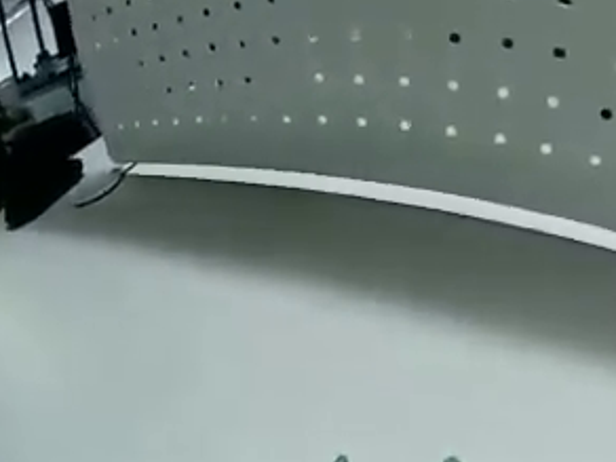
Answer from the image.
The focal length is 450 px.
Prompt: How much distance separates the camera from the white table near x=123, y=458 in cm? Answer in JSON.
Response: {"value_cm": 15.1}

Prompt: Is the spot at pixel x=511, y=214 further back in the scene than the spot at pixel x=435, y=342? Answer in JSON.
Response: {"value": true}

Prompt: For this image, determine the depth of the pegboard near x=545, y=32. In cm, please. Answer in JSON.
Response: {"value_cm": 17.1}

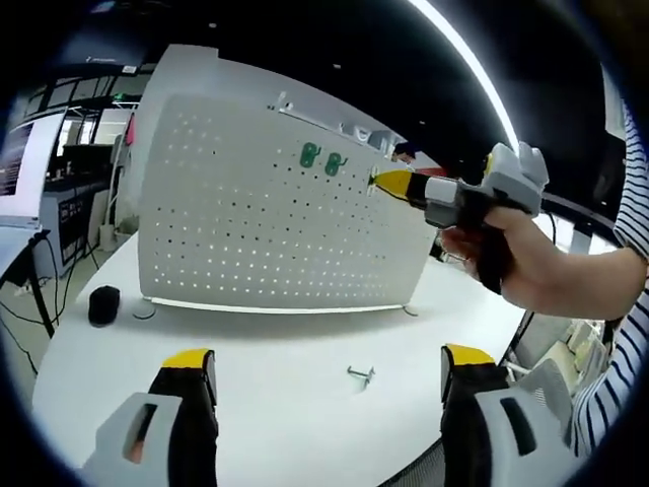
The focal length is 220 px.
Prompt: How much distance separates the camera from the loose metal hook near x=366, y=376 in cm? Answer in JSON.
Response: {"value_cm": 30.9}

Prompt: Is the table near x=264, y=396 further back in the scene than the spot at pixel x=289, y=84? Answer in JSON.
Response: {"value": false}

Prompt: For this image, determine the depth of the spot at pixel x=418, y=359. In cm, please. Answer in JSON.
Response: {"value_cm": 38.4}

